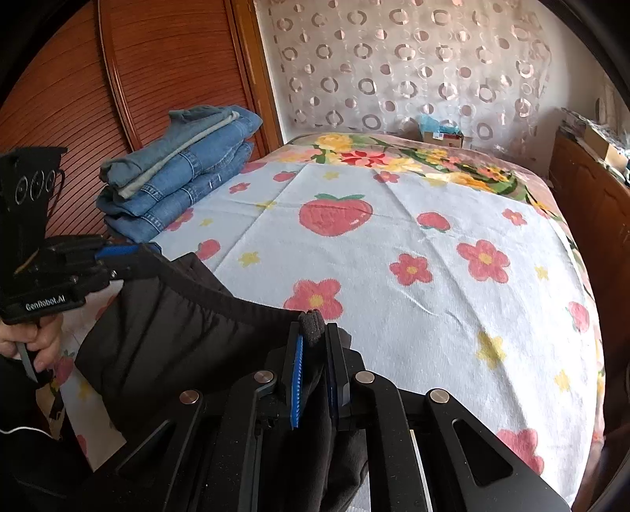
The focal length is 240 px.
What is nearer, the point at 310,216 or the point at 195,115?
the point at 310,216

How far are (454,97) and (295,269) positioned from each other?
75.33 inches

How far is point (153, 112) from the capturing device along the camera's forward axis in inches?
25.21

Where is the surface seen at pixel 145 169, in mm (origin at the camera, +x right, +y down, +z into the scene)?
(-210, -132, 249)

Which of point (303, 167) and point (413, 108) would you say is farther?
point (413, 108)

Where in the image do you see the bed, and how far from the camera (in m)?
(453,315), 0.152 m

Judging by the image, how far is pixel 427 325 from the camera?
0.497 ft

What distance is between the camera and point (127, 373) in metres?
0.134

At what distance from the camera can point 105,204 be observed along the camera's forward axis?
0.273 meters

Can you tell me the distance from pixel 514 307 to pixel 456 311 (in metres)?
0.054

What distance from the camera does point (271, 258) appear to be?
0.734ft

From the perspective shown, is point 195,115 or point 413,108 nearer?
point 195,115

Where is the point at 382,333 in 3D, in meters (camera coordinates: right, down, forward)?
(0.046, 0.038, 0.154)

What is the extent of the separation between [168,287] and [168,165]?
199 millimetres

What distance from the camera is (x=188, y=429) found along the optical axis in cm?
5.3

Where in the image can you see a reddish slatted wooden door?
(138,79)

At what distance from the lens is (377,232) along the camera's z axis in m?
0.227

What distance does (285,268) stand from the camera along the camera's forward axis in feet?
0.696

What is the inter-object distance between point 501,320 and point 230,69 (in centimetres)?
133.5
